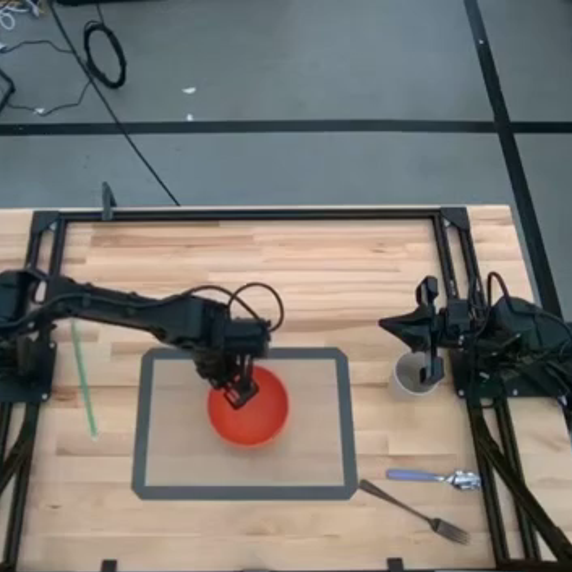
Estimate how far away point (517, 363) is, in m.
0.904
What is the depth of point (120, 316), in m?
0.703
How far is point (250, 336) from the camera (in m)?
0.780
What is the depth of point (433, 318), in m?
0.857
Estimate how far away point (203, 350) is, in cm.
76.1
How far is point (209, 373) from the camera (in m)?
0.880
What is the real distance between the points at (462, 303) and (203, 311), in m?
0.402
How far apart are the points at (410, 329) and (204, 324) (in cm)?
34.5
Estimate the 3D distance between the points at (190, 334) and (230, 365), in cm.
18.9
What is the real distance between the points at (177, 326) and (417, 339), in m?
0.406
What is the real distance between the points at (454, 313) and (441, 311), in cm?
5.6
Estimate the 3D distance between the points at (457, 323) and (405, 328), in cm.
8.6
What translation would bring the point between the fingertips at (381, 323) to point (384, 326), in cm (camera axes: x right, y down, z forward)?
0.4, 0.5, -0.4
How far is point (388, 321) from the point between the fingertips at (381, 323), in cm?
1.1
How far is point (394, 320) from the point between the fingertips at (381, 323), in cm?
2.2
